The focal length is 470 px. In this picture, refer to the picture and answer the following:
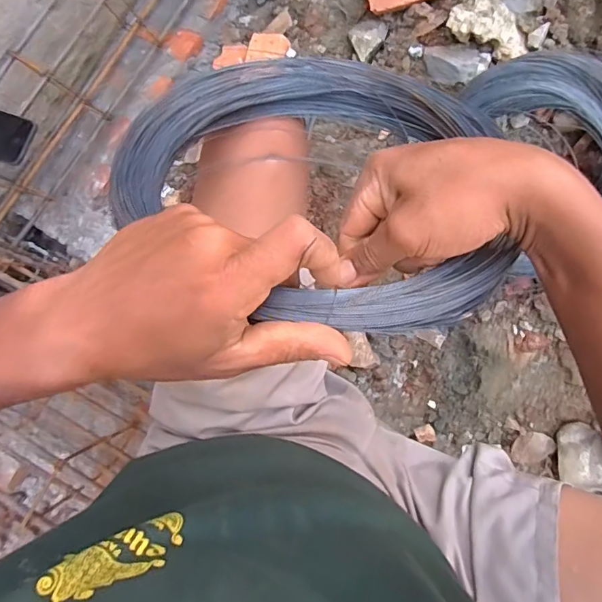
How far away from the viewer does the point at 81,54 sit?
91.2 centimetres

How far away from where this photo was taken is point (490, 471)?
52.5cm

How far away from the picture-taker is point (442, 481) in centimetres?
52.9

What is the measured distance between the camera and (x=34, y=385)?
0.812ft

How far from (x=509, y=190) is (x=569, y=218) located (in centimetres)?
3.2

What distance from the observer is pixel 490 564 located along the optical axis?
45.8 centimetres

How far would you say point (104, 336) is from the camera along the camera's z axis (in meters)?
0.23

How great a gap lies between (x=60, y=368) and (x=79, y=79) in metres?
0.91

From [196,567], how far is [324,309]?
0.15 m

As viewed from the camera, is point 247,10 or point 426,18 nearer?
point 426,18

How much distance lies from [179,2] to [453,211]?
97.2 cm

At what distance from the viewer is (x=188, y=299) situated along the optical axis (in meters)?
0.22

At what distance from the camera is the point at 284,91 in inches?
16.81

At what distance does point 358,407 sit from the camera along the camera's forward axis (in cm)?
55.7

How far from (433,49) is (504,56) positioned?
0.405 ft

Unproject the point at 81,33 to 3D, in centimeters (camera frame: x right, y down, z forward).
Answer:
(-41.2, -51.0, 88.2)

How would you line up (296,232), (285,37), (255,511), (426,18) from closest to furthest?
(296,232)
(255,511)
(426,18)
(285,37)

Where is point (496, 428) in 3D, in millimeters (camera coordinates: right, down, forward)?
(350, 220, 840)

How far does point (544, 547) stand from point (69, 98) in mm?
1057

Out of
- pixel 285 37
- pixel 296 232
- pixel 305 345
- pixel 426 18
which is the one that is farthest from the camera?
pixel 285 37

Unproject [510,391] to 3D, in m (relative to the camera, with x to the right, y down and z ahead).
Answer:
(0.368, 0.153, 0.816)

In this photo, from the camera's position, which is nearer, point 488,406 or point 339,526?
point 339,526
